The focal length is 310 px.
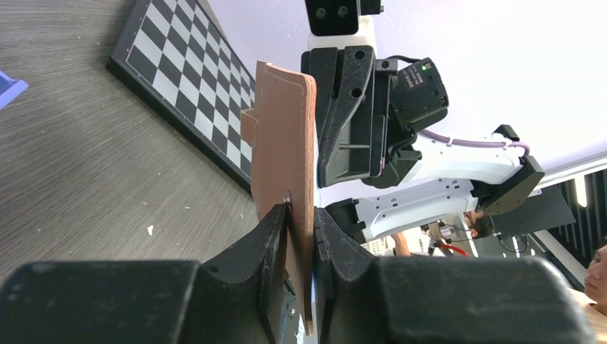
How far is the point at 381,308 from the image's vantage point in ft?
0.107

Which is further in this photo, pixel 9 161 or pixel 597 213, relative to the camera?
pixel 597 213

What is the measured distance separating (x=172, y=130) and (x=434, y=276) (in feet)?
1.322

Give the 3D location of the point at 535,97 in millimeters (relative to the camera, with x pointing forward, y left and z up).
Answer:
(739, -560, 181)

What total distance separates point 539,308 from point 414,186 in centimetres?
53.9

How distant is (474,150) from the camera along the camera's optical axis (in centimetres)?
42.2

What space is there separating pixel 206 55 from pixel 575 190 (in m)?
4.439

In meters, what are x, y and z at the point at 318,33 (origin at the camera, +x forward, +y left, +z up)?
(0.262, -0.013, 0.119)

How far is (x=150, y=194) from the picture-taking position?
31.7 cm

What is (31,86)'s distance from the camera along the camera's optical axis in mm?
240

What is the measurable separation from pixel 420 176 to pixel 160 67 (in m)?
0.359

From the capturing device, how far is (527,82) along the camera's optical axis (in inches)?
28.54

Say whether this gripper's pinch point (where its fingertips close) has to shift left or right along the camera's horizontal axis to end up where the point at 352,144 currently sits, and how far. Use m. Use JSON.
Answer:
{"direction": "right", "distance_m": 0.040}

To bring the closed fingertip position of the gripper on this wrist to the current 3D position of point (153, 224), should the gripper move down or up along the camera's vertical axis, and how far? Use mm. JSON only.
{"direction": "down", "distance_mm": 33}

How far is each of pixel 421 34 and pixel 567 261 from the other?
15.331 ft

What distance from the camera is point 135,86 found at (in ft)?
1.102

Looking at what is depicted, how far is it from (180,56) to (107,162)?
215 mm

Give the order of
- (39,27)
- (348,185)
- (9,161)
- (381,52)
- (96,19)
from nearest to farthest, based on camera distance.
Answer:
(9,161) < (39,27) < (96,19) < (381,52) < (348,185)

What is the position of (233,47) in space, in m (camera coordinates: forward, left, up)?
(0.724, 0.164, 0.294)

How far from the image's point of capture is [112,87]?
31.9 centimetres

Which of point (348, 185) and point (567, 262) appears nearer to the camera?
point (348, 185)

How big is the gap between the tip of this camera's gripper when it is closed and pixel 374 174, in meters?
0.118

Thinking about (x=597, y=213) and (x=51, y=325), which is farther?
(x=597, y=213)

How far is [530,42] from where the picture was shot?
2.257 ft

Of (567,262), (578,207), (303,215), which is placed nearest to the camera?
(303,215)

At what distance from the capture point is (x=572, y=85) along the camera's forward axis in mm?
722

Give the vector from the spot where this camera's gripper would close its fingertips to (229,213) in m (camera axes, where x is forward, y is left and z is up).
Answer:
(0.297, 0.104, -0.040)
